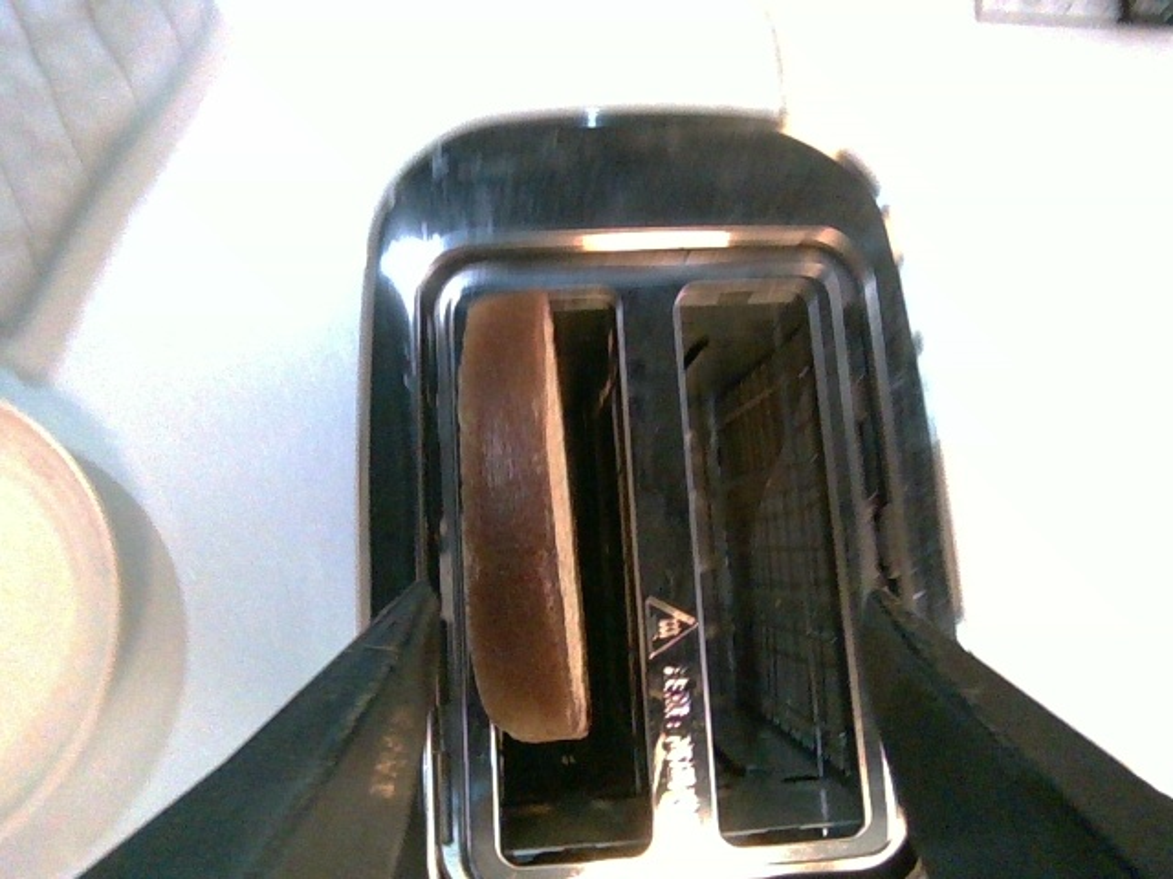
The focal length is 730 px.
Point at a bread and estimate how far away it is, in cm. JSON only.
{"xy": [519, 542], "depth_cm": 14.6}
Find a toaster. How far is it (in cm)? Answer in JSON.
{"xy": [653, 257], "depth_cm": 19.7}
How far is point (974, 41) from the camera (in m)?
0.442
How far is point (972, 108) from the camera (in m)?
0.434
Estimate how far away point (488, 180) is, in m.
0.197
